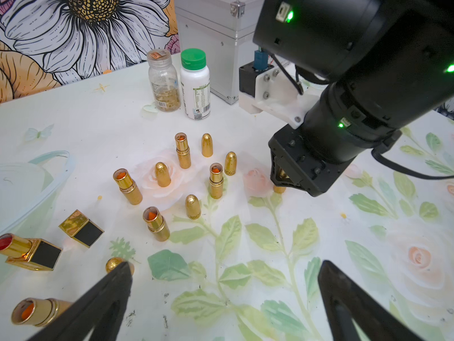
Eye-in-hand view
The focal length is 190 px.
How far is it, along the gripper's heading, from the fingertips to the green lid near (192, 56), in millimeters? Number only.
283
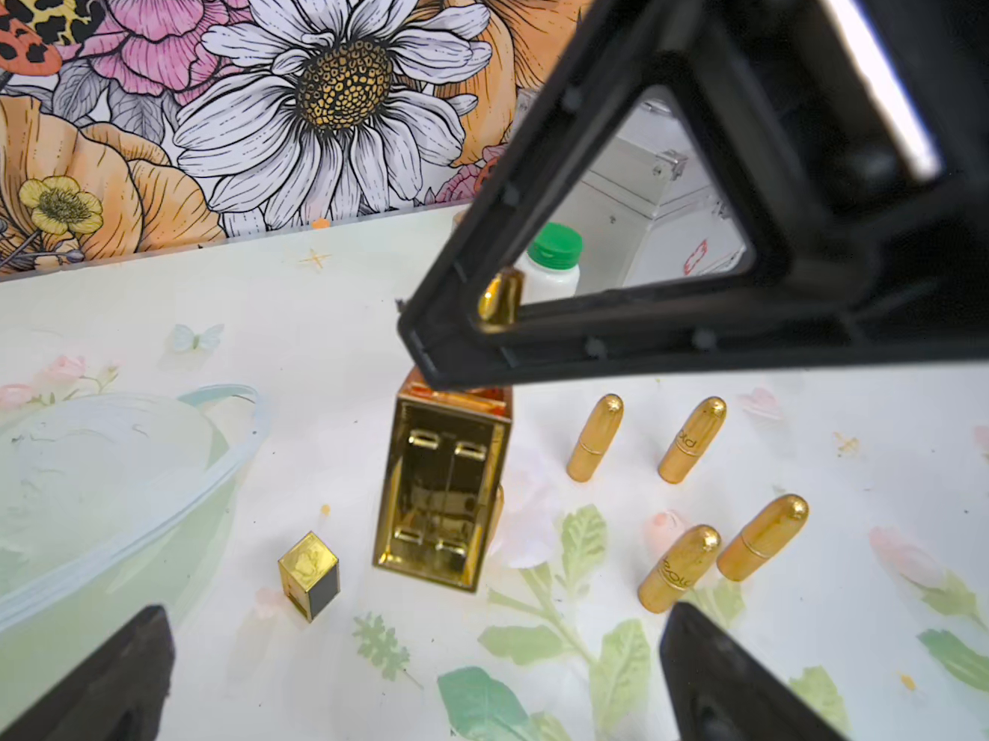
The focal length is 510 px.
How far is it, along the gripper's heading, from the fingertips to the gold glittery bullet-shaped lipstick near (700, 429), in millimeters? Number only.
212
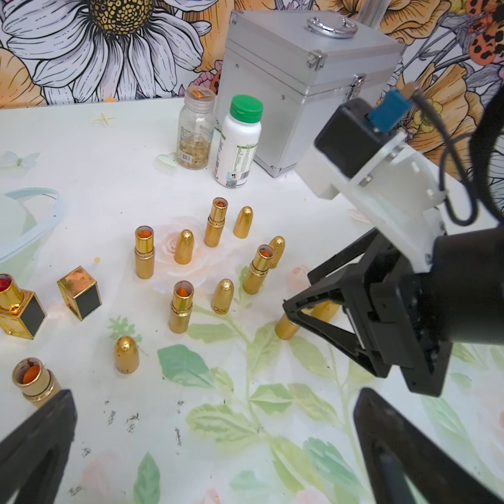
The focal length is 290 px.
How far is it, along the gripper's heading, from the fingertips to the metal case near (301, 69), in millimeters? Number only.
344
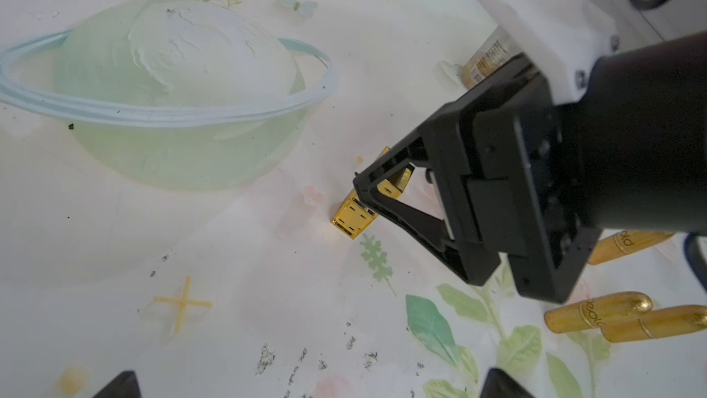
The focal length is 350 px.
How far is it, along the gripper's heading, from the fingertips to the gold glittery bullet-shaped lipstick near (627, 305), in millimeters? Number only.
119
